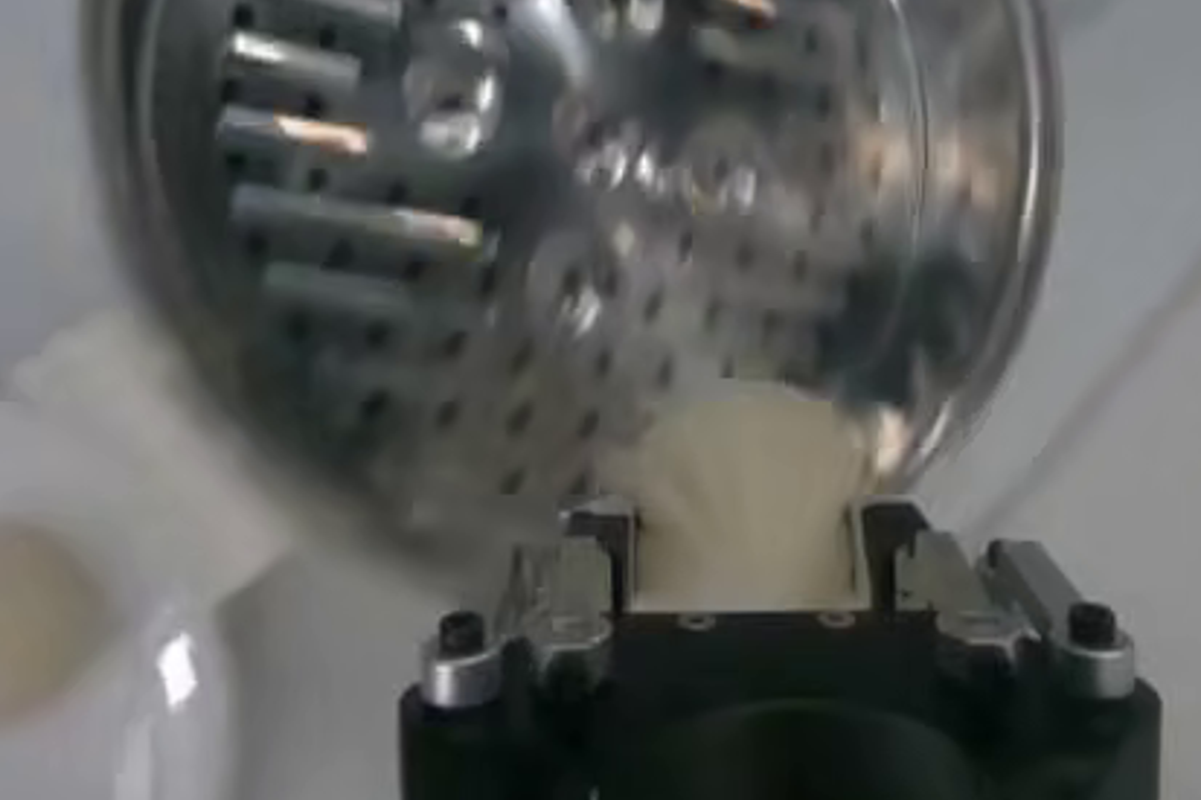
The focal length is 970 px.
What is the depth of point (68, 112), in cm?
40.0
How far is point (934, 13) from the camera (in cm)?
37.4
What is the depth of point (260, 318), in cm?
30.8
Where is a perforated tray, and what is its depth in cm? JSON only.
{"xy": [606, 158], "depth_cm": 35.6}
